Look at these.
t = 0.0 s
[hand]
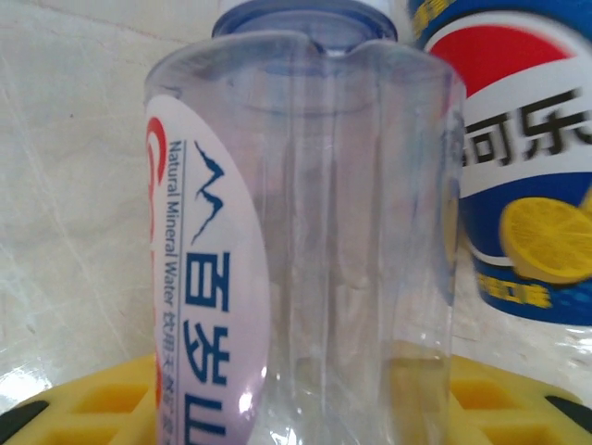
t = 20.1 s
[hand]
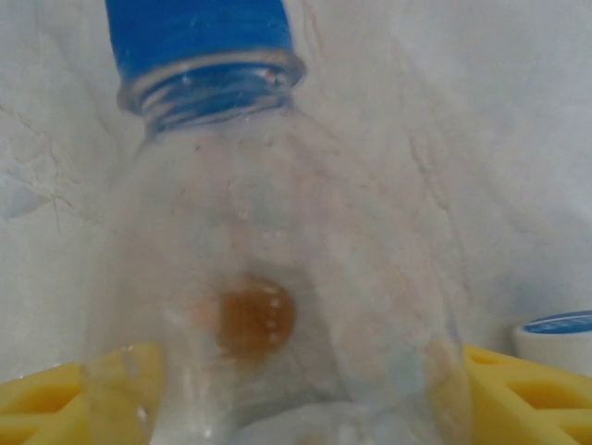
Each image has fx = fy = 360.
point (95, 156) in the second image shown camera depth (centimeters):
9.2
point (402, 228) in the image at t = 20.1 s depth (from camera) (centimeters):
10.3
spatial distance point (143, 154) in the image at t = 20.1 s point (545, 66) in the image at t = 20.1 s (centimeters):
11.7
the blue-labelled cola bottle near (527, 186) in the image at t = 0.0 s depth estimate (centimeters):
7.0
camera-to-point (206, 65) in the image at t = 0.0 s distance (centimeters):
6.4
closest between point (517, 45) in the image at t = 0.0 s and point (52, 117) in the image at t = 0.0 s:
point (517, 45) in the image at t = 0.0 s
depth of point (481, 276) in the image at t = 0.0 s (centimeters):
9.0
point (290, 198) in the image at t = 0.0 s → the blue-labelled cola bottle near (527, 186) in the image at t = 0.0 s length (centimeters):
4.6
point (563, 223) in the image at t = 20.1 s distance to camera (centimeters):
10.9
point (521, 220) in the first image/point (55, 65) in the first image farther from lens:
point (55, 65) in the first image
